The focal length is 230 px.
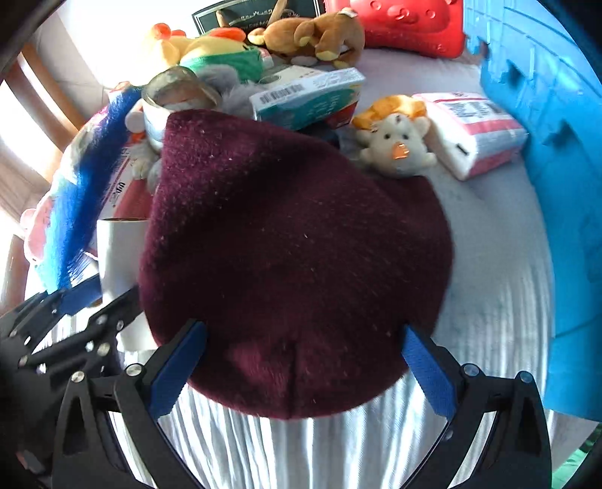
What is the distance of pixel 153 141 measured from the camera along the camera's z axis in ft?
0.463

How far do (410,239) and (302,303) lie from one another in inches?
2.53

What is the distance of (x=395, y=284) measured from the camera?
0.338ft

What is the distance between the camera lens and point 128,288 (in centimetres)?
11.9

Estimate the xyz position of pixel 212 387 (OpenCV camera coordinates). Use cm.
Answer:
(-4.3, 6.5, 9.4)

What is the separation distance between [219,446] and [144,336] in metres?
0.101

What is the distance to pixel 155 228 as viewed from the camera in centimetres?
10.2

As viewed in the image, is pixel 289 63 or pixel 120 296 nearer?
pixel 120 296

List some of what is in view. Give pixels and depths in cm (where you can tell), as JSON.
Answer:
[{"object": "red bear box", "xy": [406, 22]}, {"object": "blue crate", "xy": [545, 150]}, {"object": "tissue pack", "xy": [474, 131], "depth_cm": 13.2}, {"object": "maroon knitted hat", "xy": [294, 256], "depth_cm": 10.6}]

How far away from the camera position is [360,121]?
196mm

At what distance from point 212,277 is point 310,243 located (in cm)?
4.9

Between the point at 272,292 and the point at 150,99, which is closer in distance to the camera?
the point at 272,292

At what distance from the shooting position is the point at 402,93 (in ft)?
0.779

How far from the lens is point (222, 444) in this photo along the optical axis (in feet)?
0.400

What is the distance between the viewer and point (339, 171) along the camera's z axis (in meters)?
0.123

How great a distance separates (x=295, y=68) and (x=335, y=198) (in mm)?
264

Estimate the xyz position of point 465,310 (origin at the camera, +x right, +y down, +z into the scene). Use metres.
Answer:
(0.119, 0.040, 0.133)

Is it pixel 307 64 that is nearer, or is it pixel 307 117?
pixel 307 117
